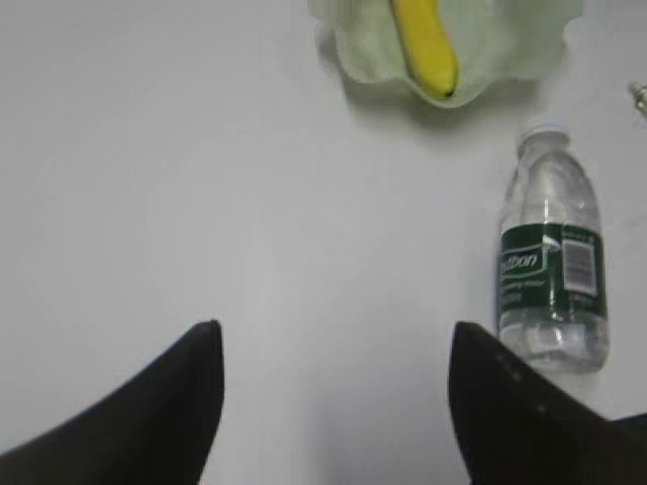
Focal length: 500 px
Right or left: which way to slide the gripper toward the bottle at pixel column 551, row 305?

right

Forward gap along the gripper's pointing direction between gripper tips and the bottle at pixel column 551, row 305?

about 15.0 cm

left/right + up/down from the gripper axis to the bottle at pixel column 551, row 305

right: 12.5 cm, then down: 6.9 cm

